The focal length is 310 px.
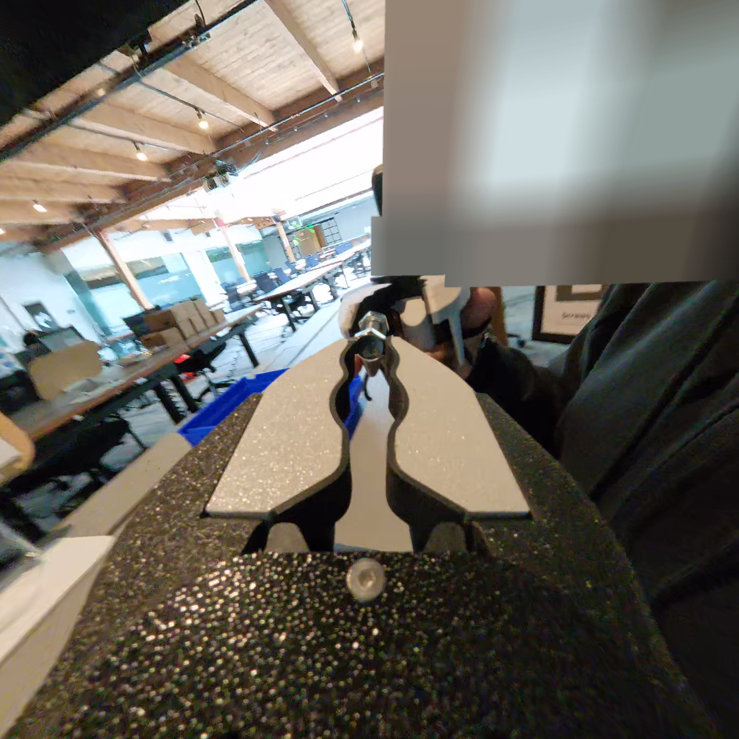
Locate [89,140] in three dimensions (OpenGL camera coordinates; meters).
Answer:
(-3.975, 3.253, -4.408)

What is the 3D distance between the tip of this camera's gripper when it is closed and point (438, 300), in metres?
0.04

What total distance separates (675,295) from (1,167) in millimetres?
7162

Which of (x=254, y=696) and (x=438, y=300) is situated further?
(x=438, y=300)

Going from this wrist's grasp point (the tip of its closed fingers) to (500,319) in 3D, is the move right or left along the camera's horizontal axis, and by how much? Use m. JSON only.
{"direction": "right", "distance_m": 0.719}

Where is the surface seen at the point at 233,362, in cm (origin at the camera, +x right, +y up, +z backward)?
(-178.2, 8.8, -407.1)

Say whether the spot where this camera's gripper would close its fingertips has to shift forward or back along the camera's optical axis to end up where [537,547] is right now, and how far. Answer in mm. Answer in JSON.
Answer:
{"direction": "back", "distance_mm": 85}

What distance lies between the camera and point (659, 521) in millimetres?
175

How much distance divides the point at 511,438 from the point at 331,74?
21.055ft

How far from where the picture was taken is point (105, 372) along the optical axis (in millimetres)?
2217

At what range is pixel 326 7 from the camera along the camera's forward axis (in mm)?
3478

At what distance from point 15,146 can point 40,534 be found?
4198mm

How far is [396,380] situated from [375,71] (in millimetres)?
6840

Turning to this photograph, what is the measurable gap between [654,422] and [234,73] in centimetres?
582.8

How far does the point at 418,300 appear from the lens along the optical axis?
0.24m

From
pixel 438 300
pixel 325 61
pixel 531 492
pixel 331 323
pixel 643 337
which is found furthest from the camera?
pixel 325 61

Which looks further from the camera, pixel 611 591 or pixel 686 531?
pixel 686 531

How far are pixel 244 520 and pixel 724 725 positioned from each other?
0.23m

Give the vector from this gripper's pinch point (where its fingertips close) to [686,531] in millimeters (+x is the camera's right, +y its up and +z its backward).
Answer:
(164, -93, -17)

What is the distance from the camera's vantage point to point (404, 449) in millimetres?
78

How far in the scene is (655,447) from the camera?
0.603 ft

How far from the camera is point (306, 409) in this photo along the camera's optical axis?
9.0cm

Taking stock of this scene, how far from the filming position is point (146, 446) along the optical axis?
104.30 inches

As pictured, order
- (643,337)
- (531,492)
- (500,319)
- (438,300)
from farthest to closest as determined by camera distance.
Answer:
(500,319), (643,337), (438,300), (531,492)

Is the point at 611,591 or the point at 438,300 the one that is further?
the point at 438,300

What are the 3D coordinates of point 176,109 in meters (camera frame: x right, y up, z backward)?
(-2.744, 3.698, -4.416)

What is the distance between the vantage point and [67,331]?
2.23 m
